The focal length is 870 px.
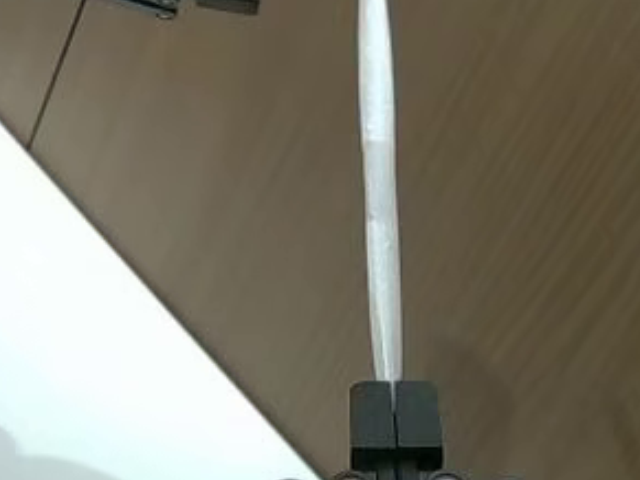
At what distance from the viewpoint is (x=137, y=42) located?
2.001ft

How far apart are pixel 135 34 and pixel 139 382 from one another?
24.9 centimetres

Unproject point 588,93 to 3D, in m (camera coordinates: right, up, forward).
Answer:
(0.127, 0.070, 0.405)

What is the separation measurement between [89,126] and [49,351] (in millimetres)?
210

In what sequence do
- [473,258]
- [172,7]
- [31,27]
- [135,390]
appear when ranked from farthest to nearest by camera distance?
[31,27] > [135,390] > [473,258] > [172,7]

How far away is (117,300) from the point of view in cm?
57.7

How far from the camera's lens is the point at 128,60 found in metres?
0.62

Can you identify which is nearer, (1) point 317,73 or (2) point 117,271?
(1) point 317,73

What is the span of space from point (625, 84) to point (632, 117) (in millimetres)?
16

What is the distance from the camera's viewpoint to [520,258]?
0.43 meters

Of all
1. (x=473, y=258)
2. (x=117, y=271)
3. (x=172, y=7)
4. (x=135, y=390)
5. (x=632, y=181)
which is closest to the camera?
(x=172, y=7)

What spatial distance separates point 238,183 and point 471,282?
0.584 ft

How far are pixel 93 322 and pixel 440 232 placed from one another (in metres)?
0.23

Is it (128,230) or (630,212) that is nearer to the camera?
(630,212)

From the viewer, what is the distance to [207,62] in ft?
1.86

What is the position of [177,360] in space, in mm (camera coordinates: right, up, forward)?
(-90, -75, 552)

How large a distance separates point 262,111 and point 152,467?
0.22 m

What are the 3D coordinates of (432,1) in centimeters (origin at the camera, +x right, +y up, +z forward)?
(6.0, 12.8, 45.7)

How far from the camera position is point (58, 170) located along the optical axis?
2.215 feet

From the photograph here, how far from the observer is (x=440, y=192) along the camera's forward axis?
18.09 inches

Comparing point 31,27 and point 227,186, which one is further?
point 31,27

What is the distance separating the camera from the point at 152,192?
608 mm

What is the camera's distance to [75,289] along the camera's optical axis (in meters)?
0.57
